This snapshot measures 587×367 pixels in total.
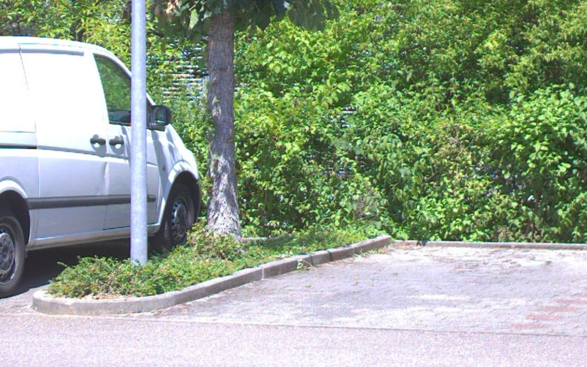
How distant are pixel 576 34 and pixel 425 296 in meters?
4.56

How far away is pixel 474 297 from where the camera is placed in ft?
42.6

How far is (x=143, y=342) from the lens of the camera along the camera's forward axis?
11245 mm

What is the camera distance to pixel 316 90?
17685mm

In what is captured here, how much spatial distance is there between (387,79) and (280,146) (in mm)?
1868

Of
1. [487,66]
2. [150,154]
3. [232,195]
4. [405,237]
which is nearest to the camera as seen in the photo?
[150,154]

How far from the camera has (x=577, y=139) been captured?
53.5ft

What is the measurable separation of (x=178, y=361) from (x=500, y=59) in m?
7.62

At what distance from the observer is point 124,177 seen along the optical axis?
1497cm

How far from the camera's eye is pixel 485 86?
18.9 meters

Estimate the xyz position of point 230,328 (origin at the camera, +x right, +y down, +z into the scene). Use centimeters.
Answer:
(-39, 90, 1167)

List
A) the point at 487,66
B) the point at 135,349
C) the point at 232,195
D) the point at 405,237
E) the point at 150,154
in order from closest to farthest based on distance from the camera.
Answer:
the point at 135,349
the point at 150,154
the point at 232,195
the point at 405,237
the point at 487,66

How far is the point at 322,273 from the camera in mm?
14495

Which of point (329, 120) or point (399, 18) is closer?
point (329, 120)

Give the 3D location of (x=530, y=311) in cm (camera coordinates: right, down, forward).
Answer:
(155, 83, 1229)

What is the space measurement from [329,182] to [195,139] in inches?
61.6

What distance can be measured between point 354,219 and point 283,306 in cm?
469

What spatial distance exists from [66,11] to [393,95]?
321 inches

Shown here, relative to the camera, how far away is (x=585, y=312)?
12.1 m

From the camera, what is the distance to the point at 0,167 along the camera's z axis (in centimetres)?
1310

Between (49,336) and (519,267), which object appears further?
(519,267)

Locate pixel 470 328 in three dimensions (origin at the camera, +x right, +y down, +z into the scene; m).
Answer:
(1.09, 0.88, 11.52)

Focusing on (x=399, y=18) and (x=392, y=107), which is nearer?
(x=392, y=107)
